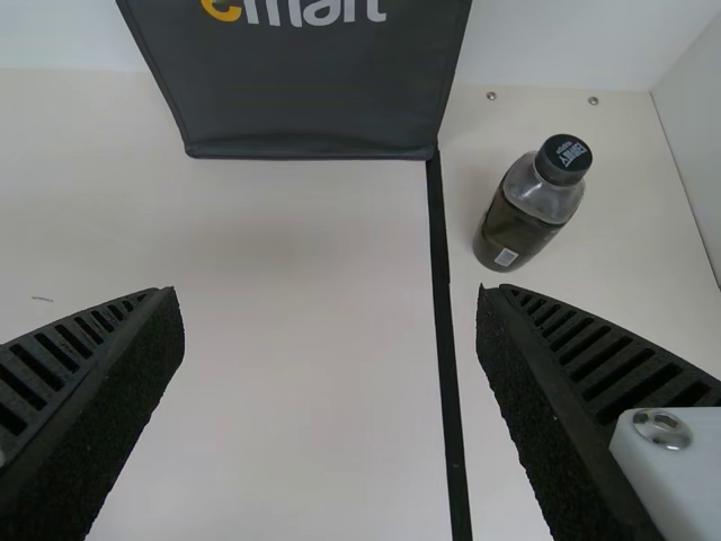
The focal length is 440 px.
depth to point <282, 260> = 473 mm.
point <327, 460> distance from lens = 392 mm.
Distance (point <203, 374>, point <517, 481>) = 304 mm.
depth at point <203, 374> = 419 mm.
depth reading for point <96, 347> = 89 mm.
